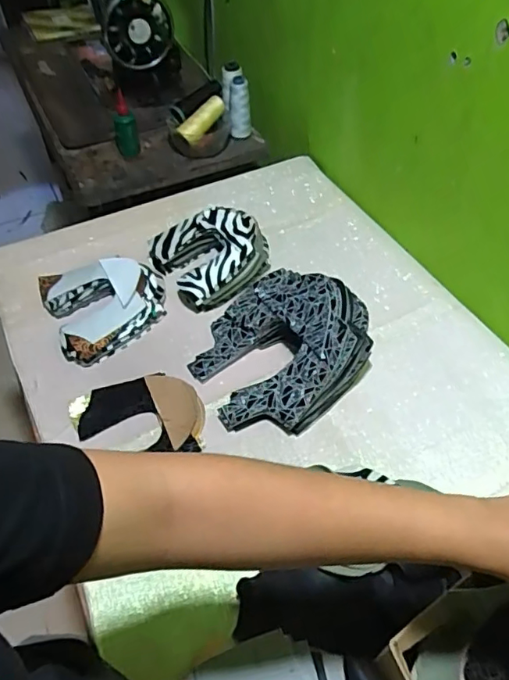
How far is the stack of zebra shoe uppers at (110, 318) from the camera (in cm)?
77.2
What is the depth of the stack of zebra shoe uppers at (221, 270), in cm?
82.2
